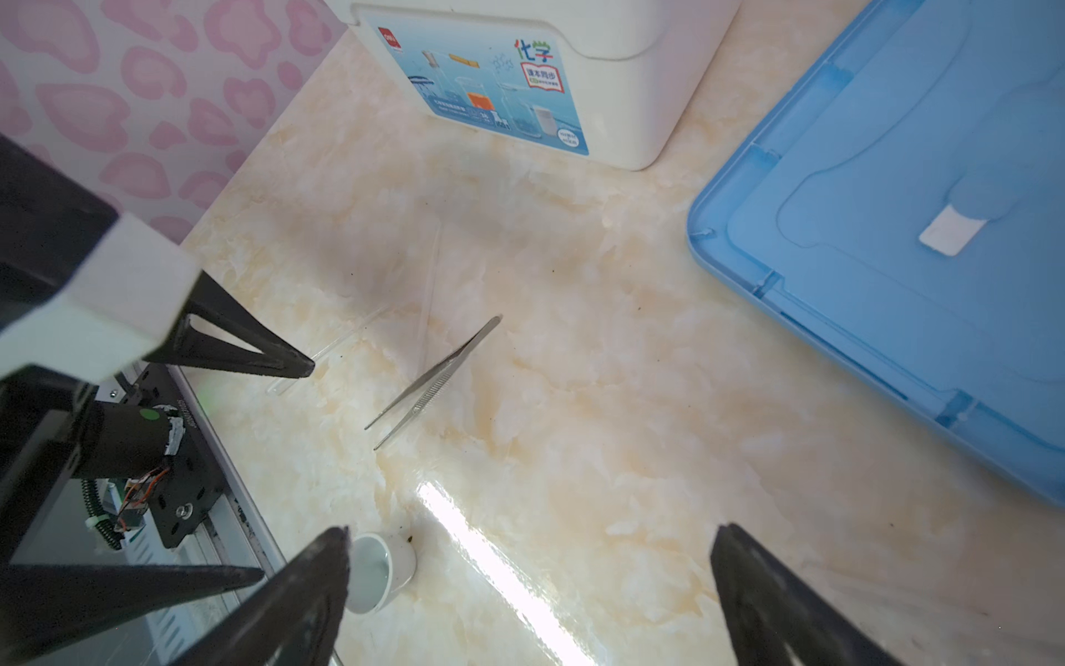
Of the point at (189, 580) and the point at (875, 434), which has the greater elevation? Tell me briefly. Of the point at (189, 580) and the point at (875, 434), the point at (189, 580) is higher.
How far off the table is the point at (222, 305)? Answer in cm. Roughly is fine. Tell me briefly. Relative to the table, the height of the point at (222, 305) is 15 cm.
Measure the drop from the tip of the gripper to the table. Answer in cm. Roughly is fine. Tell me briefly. The tool tip's height over the table is 16 cm.
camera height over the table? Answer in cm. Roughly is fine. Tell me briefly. The camera is 26 cm above the table.
